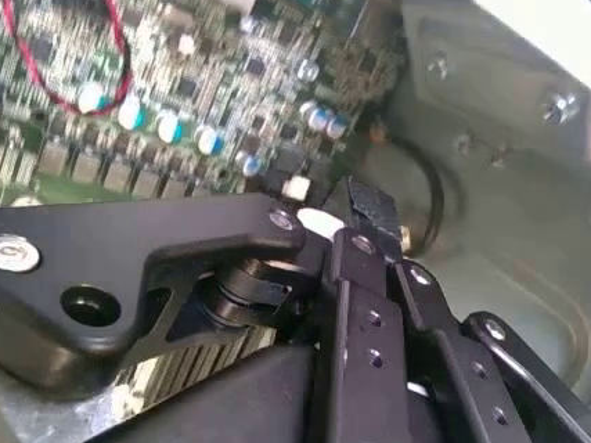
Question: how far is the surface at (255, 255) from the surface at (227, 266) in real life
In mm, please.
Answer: 6 mm.

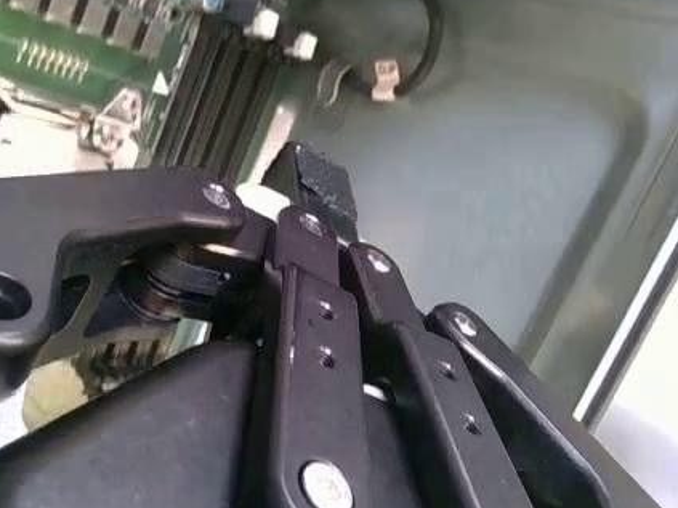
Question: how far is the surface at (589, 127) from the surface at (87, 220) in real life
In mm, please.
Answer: 142 mm.

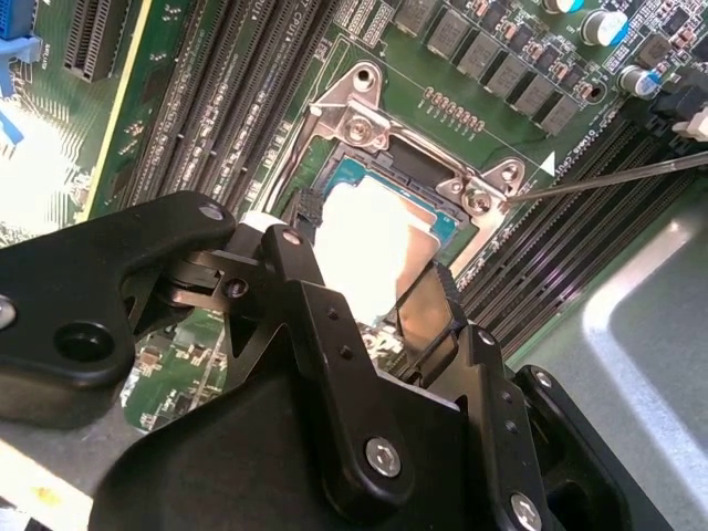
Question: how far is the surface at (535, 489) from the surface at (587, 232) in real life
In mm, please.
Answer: 108 mm.

